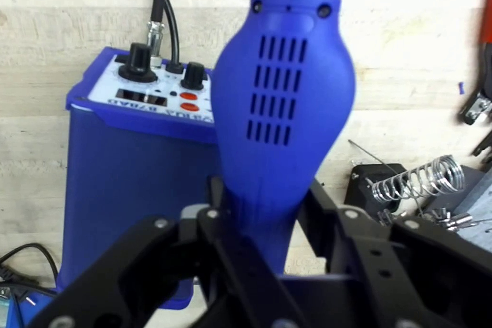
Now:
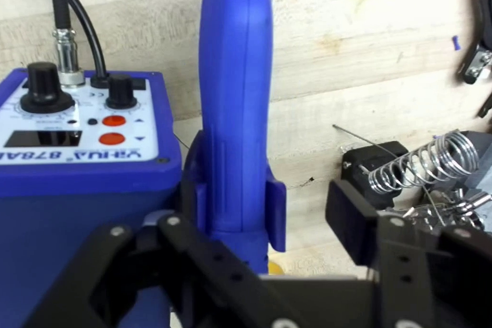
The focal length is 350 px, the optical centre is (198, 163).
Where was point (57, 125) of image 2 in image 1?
[148, 91]
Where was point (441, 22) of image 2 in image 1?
[451, 69]
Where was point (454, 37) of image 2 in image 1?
[460, 83]
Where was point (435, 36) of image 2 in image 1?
[445, 79]
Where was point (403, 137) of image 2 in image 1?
[406, 161]
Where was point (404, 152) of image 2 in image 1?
[405, 171]
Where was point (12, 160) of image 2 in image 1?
[125, 105]
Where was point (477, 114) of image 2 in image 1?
[472, 153]
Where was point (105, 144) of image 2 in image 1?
[185, 109]
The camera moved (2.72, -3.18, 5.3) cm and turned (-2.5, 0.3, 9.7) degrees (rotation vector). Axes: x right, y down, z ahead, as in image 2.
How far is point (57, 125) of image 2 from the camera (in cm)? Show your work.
In image 1: (148, 91)
Lens distortion: small
Without the rotation = (148, 91) rotated by (2.5, -0.3, -9.7) degrees = (133, 85)
Shift in x = 133 - 57 = 76 px
Pixels from centre = 133 - 198 = -65 px
Depth = (focal length * move right - pixels from centre * move ahead) / shift = (350 * 2.72 - (-65) * 5.3) / 76 = (952 - (-344.5)) / 76 = 1296.5 / 76 = 17.1 cm
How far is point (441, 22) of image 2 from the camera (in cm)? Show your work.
In image 1: (451, 69)
Lens distortion: small
Without the rotation = (451, 69) rotated by (2.5, -0.3, -9.7) degrees = (431, 11)
Shift in y = 11 - 22 = -11 px
Pixels from centre = 11 - 163 = -152 px
Depth = (focal length * move down - pixels from centre * move ahead) / shift = (350 * (-3.18) - (-152) * 5.3) / (-11) = (-1113 - (-805.6)) / (-11) = -307.4 / (-11) = 27.9 cm
